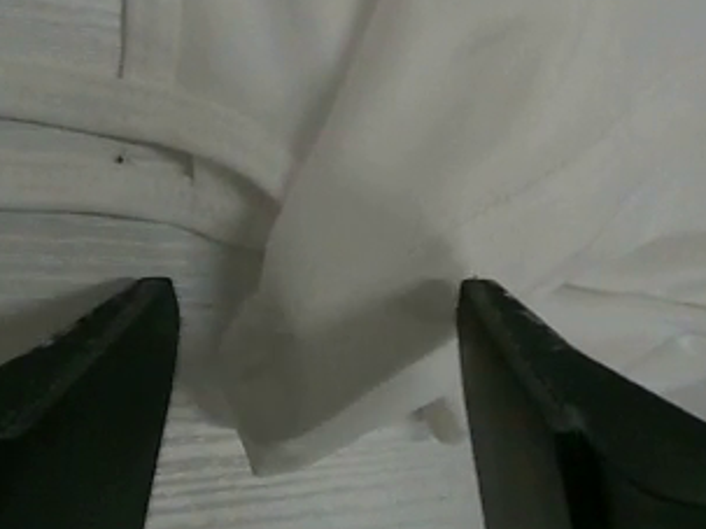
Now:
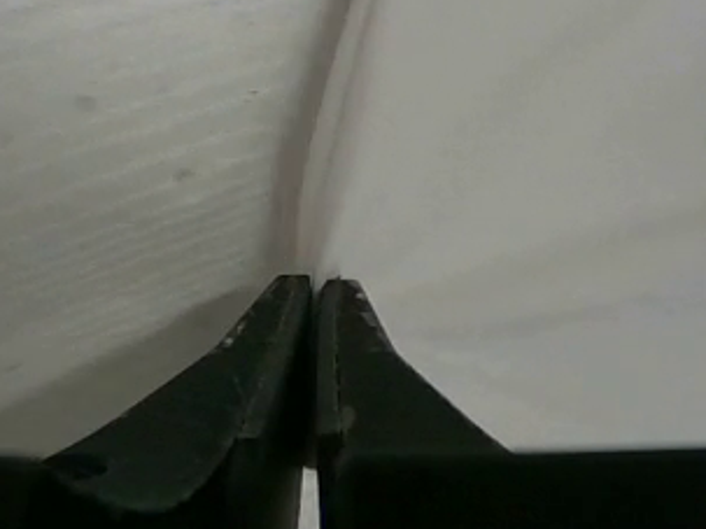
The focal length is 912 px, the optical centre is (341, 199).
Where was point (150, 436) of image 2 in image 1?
on the gripper
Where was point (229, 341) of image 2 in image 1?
on the gripper
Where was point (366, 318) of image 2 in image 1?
on the gripper
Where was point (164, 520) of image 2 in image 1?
on the gripper
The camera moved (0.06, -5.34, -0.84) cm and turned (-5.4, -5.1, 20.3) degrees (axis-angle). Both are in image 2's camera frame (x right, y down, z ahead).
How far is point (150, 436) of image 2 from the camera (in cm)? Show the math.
Match in image 1: it moves with the camera, so can't triangulate
Estimated depth ≈ 8.2 cm
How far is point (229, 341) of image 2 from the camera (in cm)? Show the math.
Match in image 1: it moves with the camera, so can't triangulate
Estimated depth ≈ 11.2 cm
